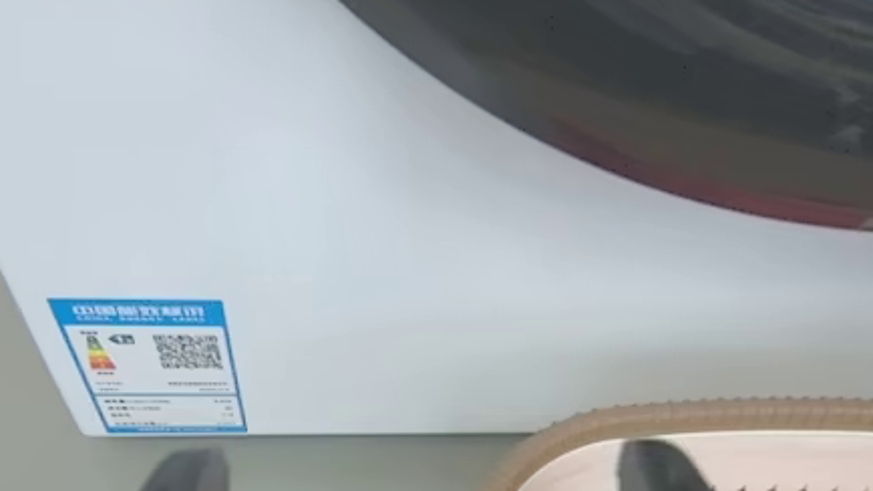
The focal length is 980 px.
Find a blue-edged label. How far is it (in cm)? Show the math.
Position in the image: (149, 349)
Edge pixels: (77, 366), (234, 366)
Size in pixels = 234 - 77 = 157 px
True size ~ 6.8 cm
Depth = focal length * true size / size in pixels = 980 * 6.8 / 157 = 42.4 cm
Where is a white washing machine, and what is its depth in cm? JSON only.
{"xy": [578, 21], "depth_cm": 24.1}
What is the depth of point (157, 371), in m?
0.43
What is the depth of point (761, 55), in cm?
25.1
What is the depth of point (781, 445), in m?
0.38
